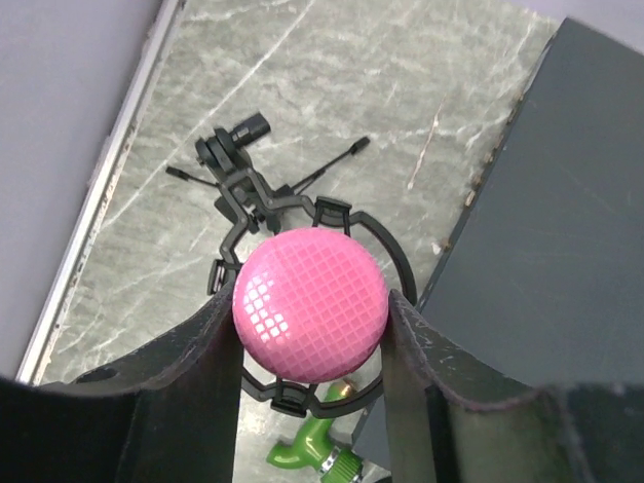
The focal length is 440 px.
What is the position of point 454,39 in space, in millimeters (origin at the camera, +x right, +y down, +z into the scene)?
(138, -209, 453)

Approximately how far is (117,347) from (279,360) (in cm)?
38.6

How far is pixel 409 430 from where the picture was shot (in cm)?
9.1

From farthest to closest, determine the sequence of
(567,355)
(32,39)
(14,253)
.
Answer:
(14,253) > (567,355) > (32,39)

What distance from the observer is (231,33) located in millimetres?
456

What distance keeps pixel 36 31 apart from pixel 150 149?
13.3 centimetres

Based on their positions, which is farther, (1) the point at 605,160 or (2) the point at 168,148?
(2) the point at 168,148

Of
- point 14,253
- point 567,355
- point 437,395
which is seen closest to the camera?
point 437,395

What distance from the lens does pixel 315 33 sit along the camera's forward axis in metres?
0.455

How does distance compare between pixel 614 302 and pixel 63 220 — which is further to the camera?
pixel 63 220

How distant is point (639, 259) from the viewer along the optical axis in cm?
38.2

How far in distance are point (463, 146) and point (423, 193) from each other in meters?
0.064

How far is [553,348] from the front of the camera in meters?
0.379

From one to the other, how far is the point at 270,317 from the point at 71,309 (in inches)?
16.08

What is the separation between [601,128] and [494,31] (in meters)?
0.152

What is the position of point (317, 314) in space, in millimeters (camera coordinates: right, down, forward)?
(-1, 19, 112)

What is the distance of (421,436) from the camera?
0.257 ft

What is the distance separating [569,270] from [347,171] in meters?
0.225

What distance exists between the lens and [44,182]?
41.7cm

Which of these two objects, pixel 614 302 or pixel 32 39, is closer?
pixel 32 39

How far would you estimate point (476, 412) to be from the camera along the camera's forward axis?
0.159 feet

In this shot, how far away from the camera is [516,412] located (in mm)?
42

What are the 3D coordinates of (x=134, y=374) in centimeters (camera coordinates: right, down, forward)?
(-3.2, 2.3, 7.7)
